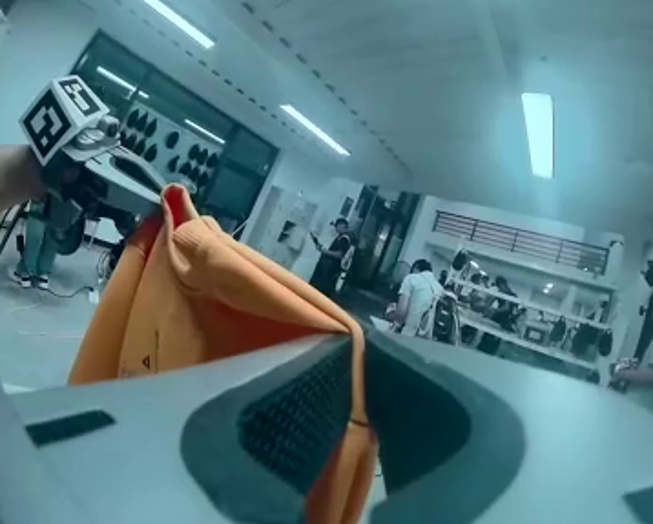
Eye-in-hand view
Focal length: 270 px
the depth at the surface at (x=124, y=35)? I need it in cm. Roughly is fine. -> 257 centimetres
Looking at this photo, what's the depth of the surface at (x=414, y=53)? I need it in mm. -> 1631 millimetres
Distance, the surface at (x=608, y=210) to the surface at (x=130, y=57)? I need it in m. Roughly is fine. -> 6.86 metres
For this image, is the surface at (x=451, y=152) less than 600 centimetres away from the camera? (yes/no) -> yes
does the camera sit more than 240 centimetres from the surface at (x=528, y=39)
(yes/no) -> no
